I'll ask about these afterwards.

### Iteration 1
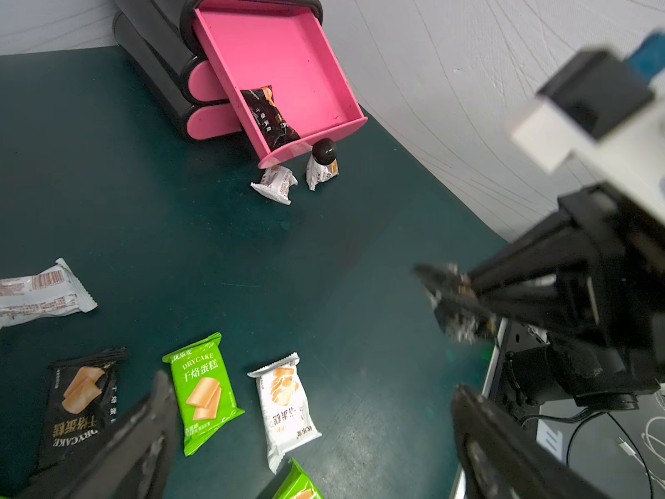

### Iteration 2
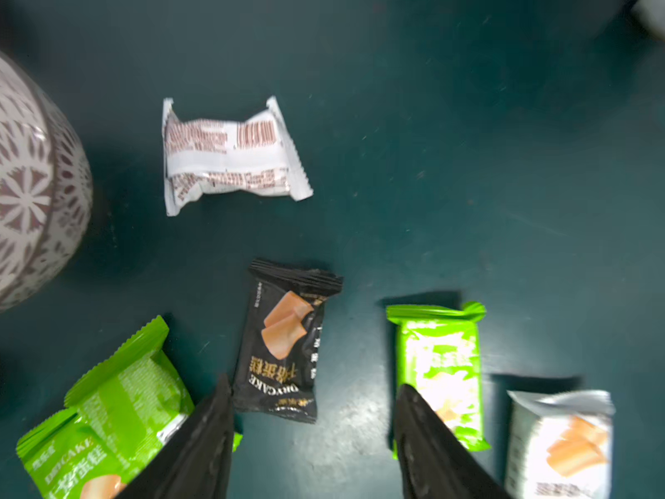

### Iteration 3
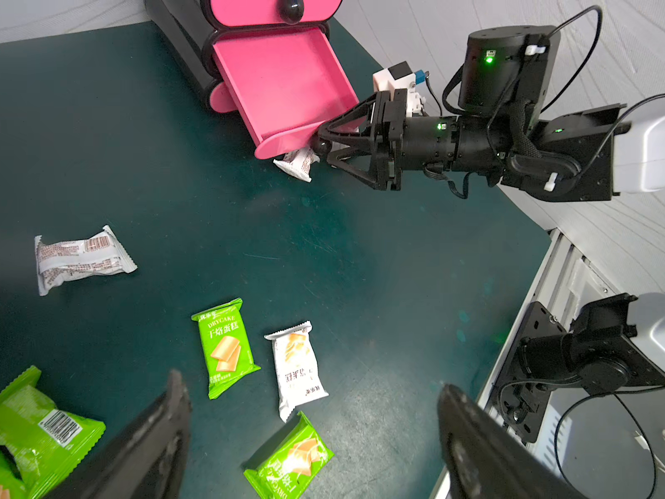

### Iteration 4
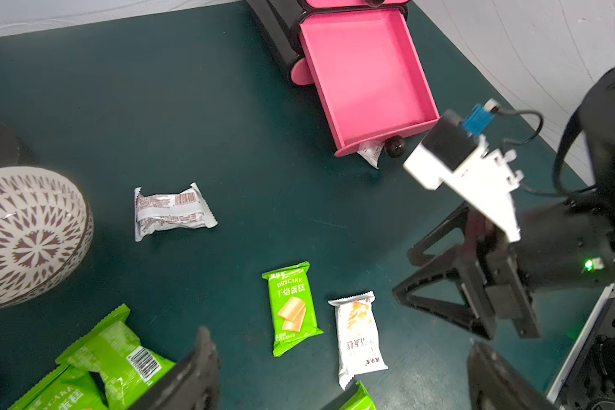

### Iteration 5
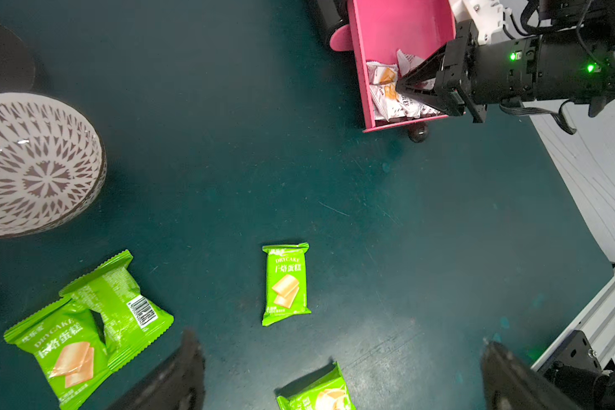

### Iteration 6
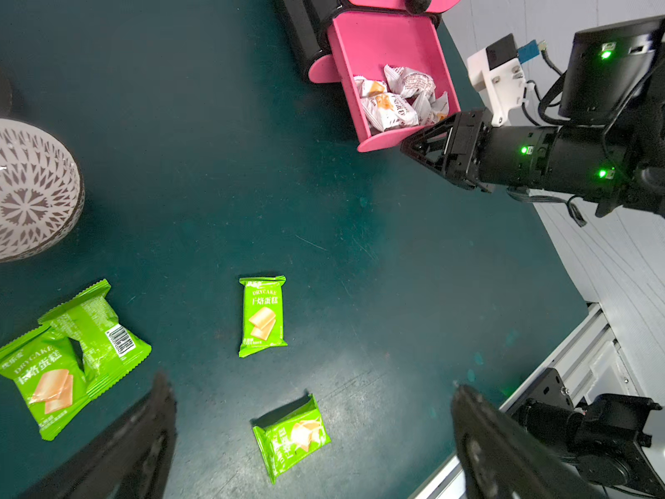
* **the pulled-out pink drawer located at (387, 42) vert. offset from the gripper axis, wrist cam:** up by 141 mm
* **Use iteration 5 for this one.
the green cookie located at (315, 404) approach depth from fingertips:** 102 mm
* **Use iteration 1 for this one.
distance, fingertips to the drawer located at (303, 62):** 382 mm
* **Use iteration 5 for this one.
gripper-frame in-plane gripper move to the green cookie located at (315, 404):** left by 29 mm / down by 214 mm
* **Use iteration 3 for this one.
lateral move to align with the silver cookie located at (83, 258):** left by 223 mm
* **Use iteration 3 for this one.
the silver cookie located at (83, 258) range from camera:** 268 mm
